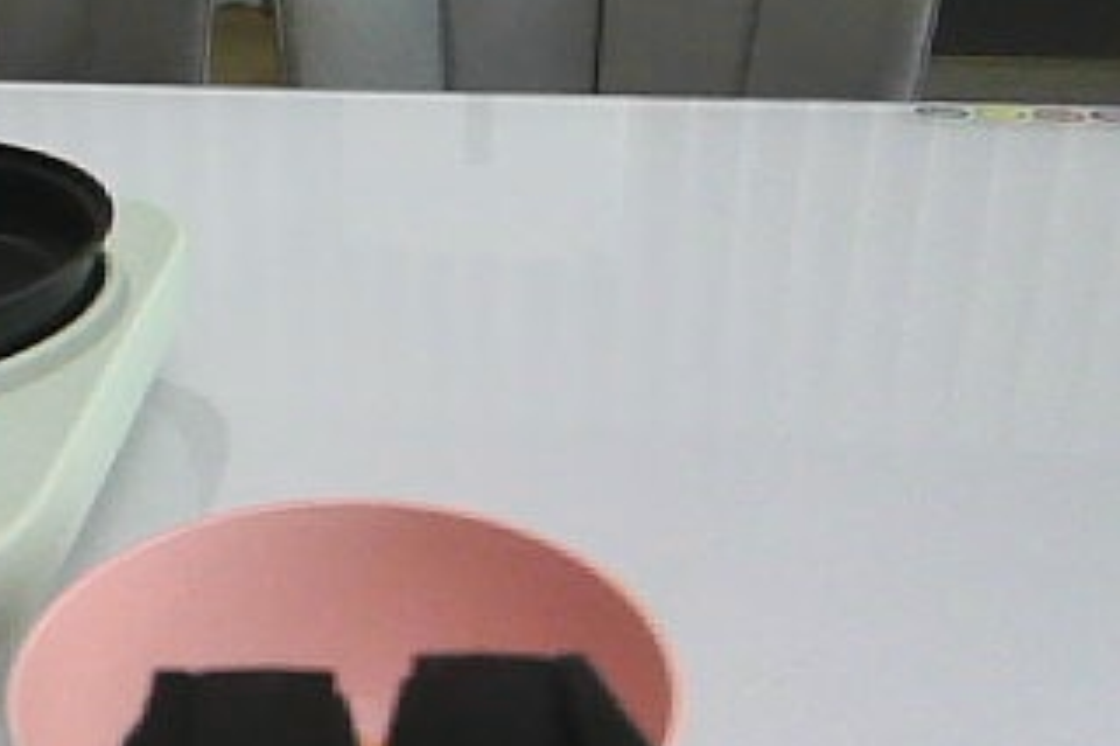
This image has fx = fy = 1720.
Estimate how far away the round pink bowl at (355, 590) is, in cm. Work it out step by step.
True size ≈ 13.0 cm
Edges: (7, 695), (633, 601)
Size in the image = √((633 - 7)² + (695 - 601)²) = 633 px
Depth = focal length × true size / size in the image = 1720 × 13.0 / 633 = 35.3 cm
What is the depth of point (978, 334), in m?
0.62
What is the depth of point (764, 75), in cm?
127.6
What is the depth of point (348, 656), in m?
0.39
